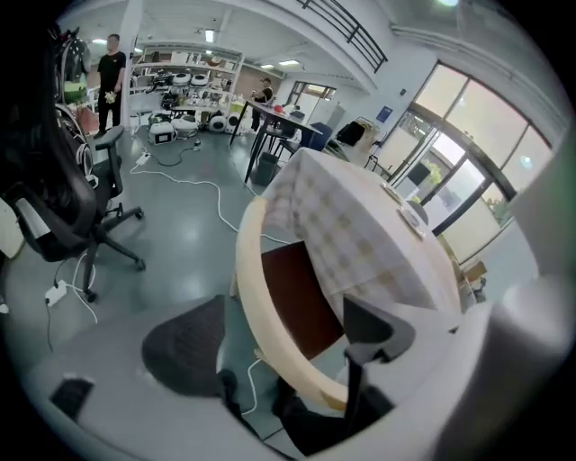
What's the z-distance of the spot at pixel (x=216, y=216) from the camera?
Answer: 952 millimeters
What's the z-distance of the chair backrest near (x=255, y=266) from the camera?
Answer: 161 millimeters
What's the z-distance of the spot at pixel (x=260, y=207) from the camera?
Answer: 229 millimeters
What's the z-distance of the spot at pixel (x=341, y=121) from the camera?
Answer: 3326 millimeters
What's the z-distance of the spot at pixel (x=328, y=214) from the camera?
Answer: 327 millimeters
What's the z-distance of the spot at pixel (x=372, y=194) from the camera?
Answer: 342 millimeters
At what distance from the camera does the spot at pixel (x=248, y=125) appear?
Answer: 2842 millimeters
